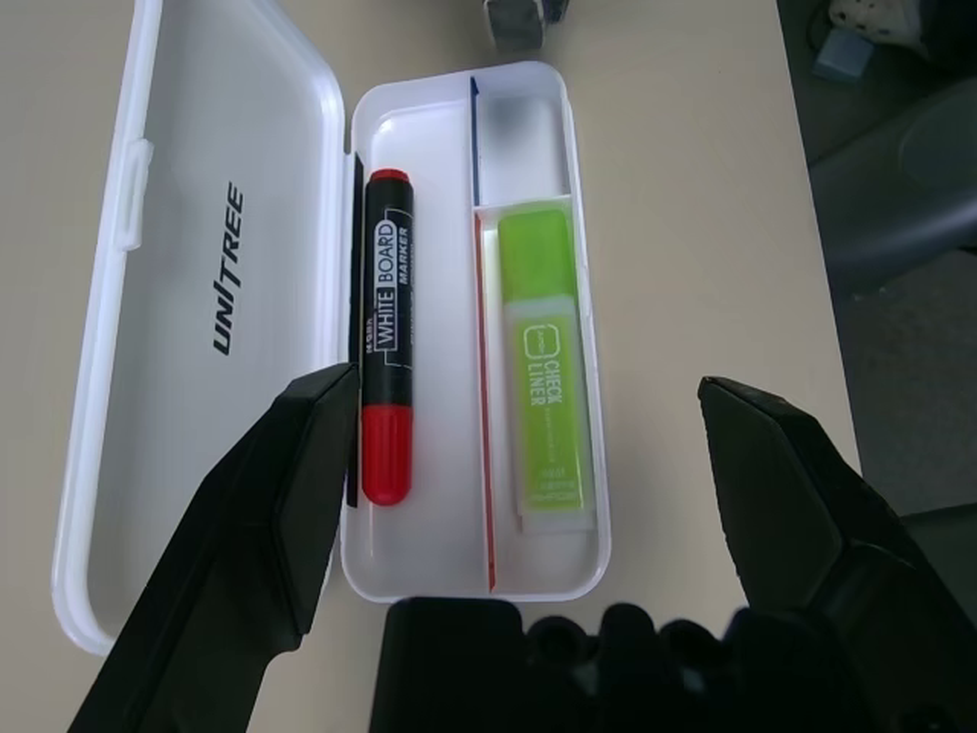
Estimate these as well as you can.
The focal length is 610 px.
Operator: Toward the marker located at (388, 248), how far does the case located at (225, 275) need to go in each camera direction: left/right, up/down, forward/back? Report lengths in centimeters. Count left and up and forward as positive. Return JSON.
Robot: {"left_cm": -4.0, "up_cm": 1.7, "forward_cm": 4.3}
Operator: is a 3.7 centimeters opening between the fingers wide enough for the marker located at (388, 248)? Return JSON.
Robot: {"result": true}
